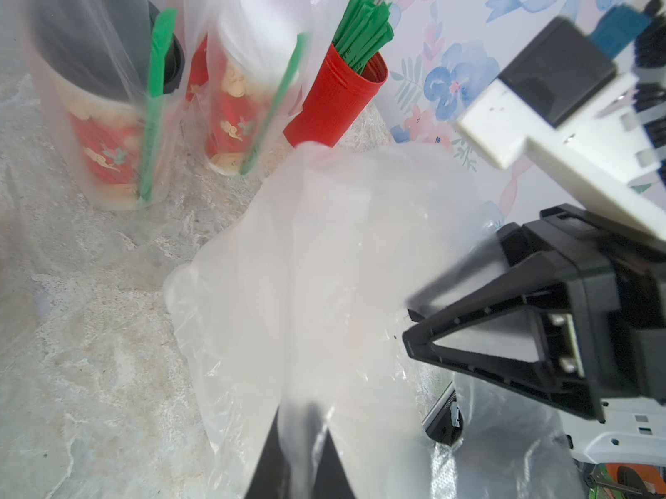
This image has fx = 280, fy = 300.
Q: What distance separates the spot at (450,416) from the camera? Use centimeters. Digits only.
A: 46
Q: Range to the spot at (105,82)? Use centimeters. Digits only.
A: 16
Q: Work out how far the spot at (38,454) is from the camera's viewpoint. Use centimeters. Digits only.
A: 20
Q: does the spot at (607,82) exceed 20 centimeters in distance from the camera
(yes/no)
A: no
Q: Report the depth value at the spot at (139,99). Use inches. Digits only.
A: 6
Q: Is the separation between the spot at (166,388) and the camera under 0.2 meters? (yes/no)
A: no
